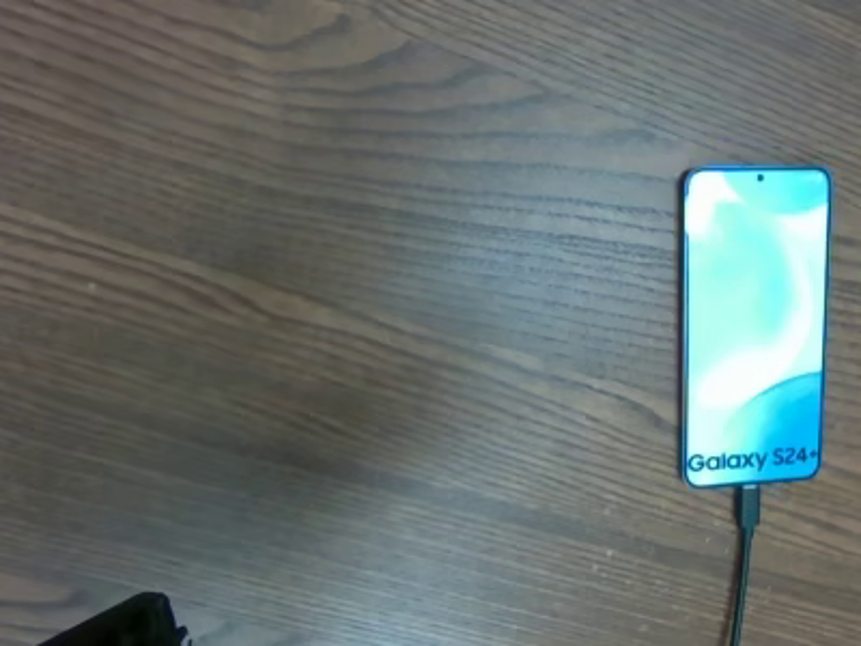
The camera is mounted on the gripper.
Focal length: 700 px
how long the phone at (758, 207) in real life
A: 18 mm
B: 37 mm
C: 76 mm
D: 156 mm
D
